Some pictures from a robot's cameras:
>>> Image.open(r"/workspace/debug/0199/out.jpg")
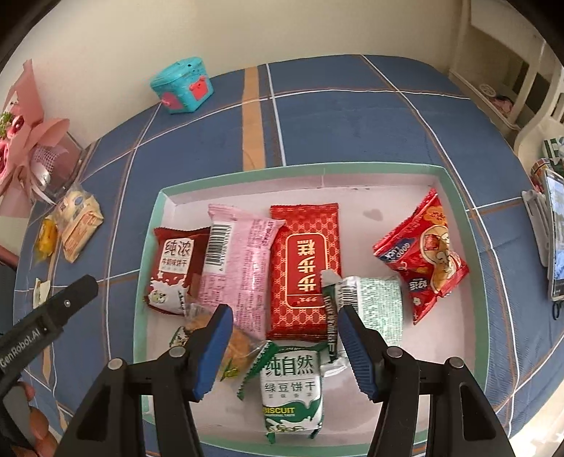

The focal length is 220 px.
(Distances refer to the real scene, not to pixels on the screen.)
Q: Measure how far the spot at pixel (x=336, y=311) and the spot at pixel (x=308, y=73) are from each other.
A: Approx. 37.7 centimetres
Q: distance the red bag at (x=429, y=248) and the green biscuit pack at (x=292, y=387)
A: Approx. 12.8 centimetres
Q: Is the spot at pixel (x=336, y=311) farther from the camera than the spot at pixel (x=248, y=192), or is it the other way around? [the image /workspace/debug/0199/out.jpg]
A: The spot at pixel (x=248, y=192)
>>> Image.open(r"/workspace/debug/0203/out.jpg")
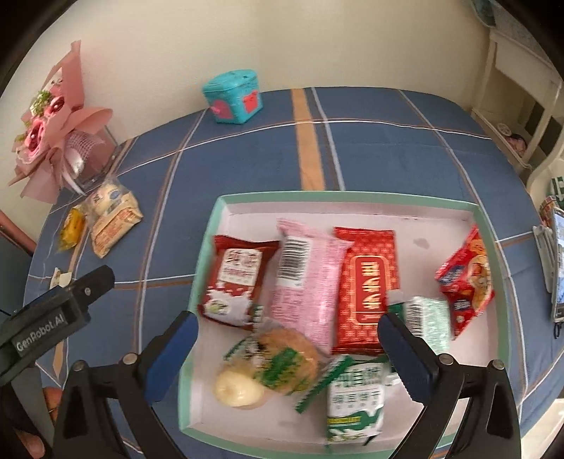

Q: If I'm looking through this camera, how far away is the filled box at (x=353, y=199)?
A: Approx. 20.2 centimetres
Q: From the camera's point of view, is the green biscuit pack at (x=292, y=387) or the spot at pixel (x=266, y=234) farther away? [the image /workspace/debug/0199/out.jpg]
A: The spot at pixel (x=266, y=234)
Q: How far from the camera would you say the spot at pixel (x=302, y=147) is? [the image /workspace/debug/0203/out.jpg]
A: Approx. 27.0 centimetres
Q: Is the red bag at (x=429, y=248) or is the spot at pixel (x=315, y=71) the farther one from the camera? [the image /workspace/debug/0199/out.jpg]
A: The spot at pixel (x=315, y=71)
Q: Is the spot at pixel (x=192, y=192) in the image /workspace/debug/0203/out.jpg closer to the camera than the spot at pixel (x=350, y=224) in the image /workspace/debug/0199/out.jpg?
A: No
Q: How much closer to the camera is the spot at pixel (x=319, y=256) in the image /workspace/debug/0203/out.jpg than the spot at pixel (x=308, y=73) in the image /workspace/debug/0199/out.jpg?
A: 16.1 centimetres
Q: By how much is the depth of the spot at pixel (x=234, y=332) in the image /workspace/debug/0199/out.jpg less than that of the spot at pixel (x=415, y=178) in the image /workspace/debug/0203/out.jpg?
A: 8.6 centimetres
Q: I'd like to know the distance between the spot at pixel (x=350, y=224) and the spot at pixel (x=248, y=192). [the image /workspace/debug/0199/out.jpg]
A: Approx. 10.3 centimetres
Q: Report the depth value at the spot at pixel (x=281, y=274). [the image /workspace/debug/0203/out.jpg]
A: Approx. 16.1 centimetres
